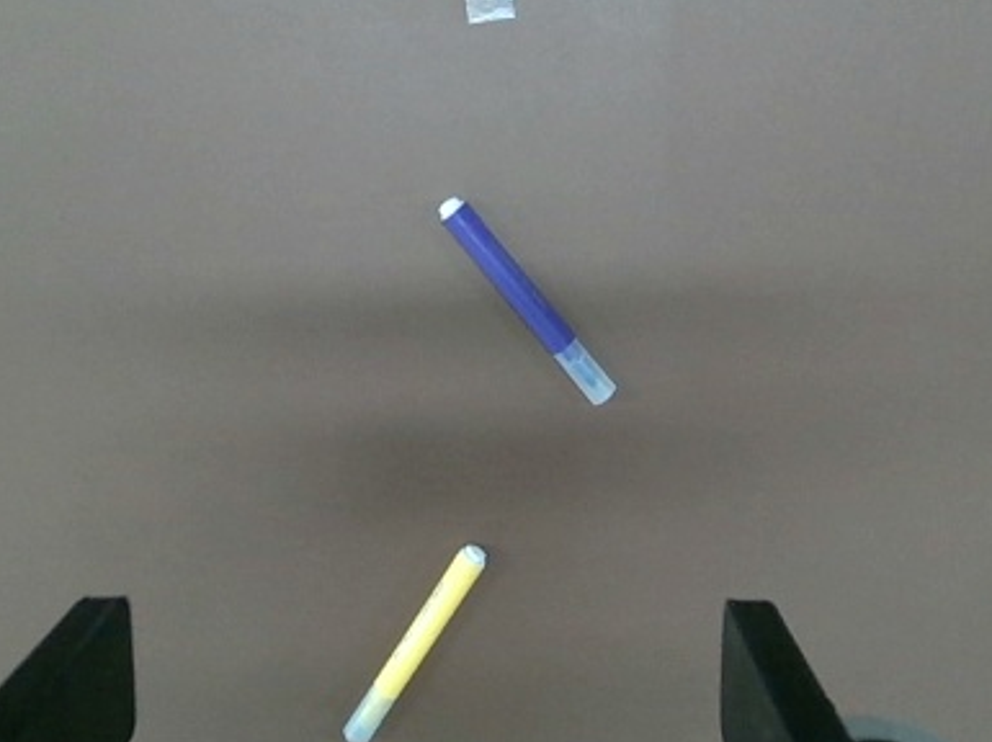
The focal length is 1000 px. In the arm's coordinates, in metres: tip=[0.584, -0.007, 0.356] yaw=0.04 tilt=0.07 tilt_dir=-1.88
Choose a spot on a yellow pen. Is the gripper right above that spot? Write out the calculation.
Yellow pen: at (465, 570)
Where the gripper would land: (490, 258)
Error right in the picture: about -0.016 m
Error up in the picture: about -0.170 m
Picture right, in the arm's axes = (cos(yaw), sin(yaw)) = (cos(0.04), sin(0.04)) = (0.999, 0.040)
Picture up, in the arm's axes = (-sin(yaw), cos(yaw)) = (-0.040, 0.999)
Move = error right * picture right + error up * picture up = -0.016 * (0.999, 0.040) + (-0.170) * (-0.040, 0.999) = (-0.009, -0.170) m
New position = tip + move = (0.584, -0.007) + (-0.009, -0.170) = (0.575, -0.177) m
Distance to move = sqrt((-0.009)^2 + (-0.170)^2) = 0.170 m
Lined up (within 0.02 m)? 0.170 >= 0.02, so no
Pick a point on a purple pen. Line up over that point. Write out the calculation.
Purple pen: at (459, 215)
Where the gripper would land: (490, 258)
Error right in the picture: about -0.015 m
Error up in the picture: about 0.023 m
Picture right, in the arm's axes = (cos(yaw), sin(yaw)) = (cos(0.04), sin(0.04)) = (0.999, 0.040)
Picture up, in the arm's axes = (-sin(yaw), cos(yaw)) = (-0.040, 0.999)
Move = error right * picture right + error up * picture up = -0.015 * (0.999, 0.040) + 0.023 * (-0.040, 0.999) = (-0.016, 0.022) m
New position = tip + move = (0.584, -0.007) + (-0.016, 0.022) = (0.568, 0.015) m
Distance to move = sqrt((-0.016)^2 + 0.022^2) = 0.027 m
Lined up already (within 0.02 m)? 0.027 >= 0.02, so no
